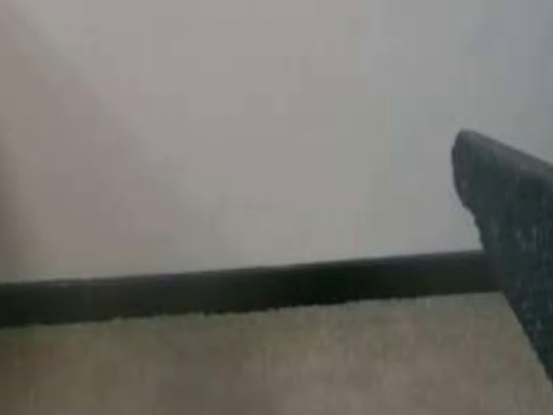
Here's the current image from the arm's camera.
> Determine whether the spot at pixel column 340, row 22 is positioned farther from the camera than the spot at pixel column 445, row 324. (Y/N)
N
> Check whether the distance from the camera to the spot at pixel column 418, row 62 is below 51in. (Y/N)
Y
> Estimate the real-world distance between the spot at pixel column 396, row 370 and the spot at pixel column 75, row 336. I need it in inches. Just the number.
17
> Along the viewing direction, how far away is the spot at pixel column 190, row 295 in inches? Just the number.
34
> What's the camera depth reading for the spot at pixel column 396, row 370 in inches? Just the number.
33
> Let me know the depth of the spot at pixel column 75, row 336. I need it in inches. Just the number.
32
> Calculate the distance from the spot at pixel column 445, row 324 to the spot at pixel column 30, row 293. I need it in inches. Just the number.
23
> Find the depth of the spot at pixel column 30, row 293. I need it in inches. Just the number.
31
